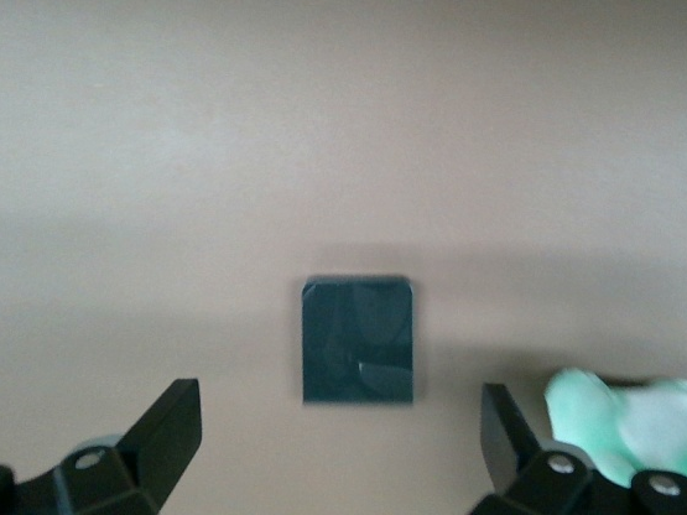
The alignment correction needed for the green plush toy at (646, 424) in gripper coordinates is 0.151 m right and 0.055 m down.
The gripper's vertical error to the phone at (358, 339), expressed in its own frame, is 0.039 m down.
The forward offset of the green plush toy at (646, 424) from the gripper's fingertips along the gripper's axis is 0.074 m.
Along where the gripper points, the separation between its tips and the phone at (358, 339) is 0.155 m.
